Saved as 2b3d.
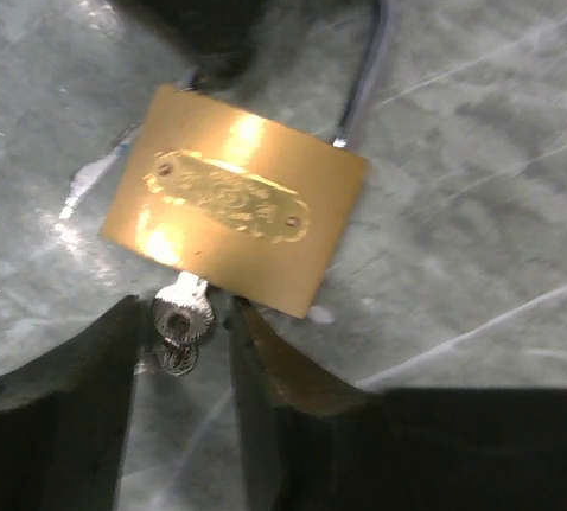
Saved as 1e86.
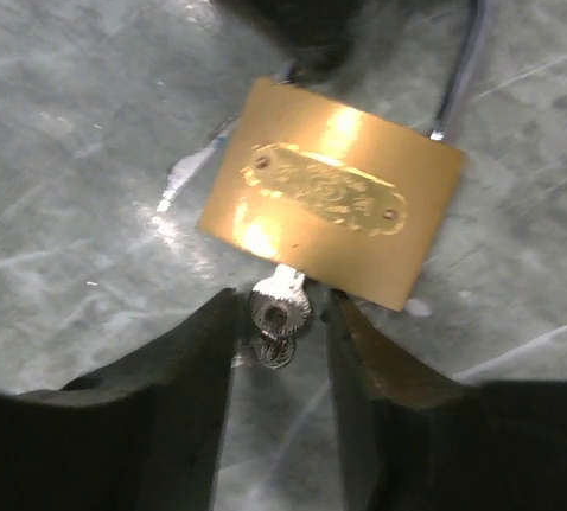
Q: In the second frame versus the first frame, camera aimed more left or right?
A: Left.
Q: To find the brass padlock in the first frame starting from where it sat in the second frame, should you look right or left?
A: Left.
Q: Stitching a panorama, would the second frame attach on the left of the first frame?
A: Yes.
